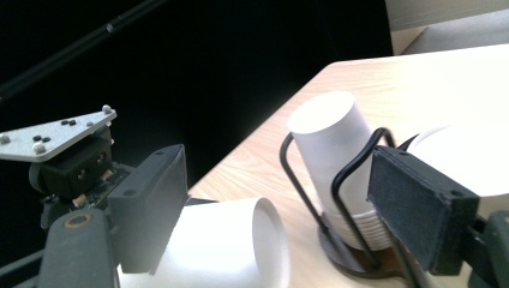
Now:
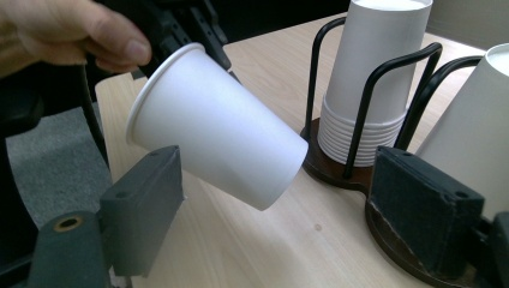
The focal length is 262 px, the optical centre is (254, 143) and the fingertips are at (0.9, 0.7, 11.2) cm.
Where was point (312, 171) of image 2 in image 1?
[343, 268]
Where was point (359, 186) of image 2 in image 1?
[395, 272]
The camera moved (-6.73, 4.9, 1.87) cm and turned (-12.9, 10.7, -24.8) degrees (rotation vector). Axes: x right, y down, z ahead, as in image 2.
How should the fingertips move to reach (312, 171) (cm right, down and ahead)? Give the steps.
Same point in image 1: (343, 268)
Lens distortion: small
With the camera's turn undone = (343, 268) rotated by (12.9, -10.7, 24.8) degrees = (246, 213)
Parallax in x = 246 - 312 = -66 px
Pixels from centre = 246 - 254 = -8 px
Depth = (focal length * move right - pixels from centre * move ahead) / parallax = (262 * (-6.73) - (-8) * 1.87) / (-66) = (-1763.26 - (-14.96)) / (-66) = -1748.3 / (-66) = 26.5 cm
Right of the camera = (x - centre x) * depth / focal length = (312 - 254) * 26.5 / 262 = 5.9 cm
Down from the camera = (y - centre y) * depth / focal length = (171 - 143) * 26.5 / 262 = 2.8 cm
Offset = (right, down, depth) - fingertips = (5.9, 2.8, 26.5) - (0.9, 0.7, 11.2) = (5.0, 2.1, 15.3) cm
Between the fingers? no
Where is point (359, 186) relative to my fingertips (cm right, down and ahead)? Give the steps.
Same point in image 1: (395, 272)
Lens distortion: small
With the camera's turn undone = (395, 272) rotated by (12.9, -10.7, 24.8) degrees = (284, 231)
Parallax in x = 284 - 359 = -75 px
Pixels from centre = 284 - 254 = 30 px
Depth = (focal length * move right - pixels from centre * move ahead) / parallax = (262 * (-6.73) - 30 * 1.87) / (-75) = (-1763.26 - 56.1) / (-75) = -1819.36 / (-75) = 24.3 cm
Right of the camera = (x - centre x) * depth / focal length = (359 - 254) * 24.3 / 262 = 9.7 cm
Down from the camera = (y - centre y) * depth / focal length = (186 - 143) * 24.3 / 262 = 4.0 cm
Offset = (right, down, depth) - fingertips = (9.7, 4.0, 24.3) - (0.9, 0.7, 11.2) = (8.8, 3.3, 13.1) cm
Between the fingers? no
